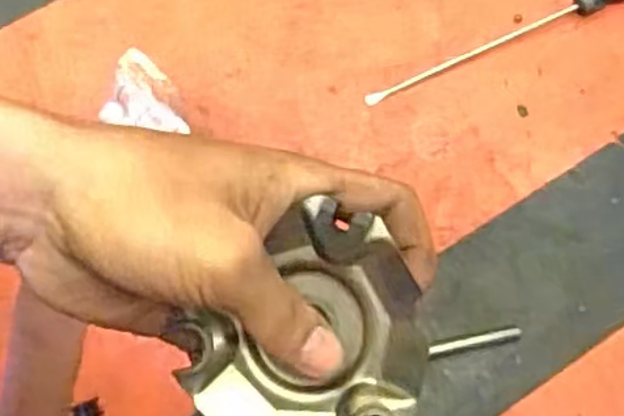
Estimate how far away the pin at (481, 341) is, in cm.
52.9
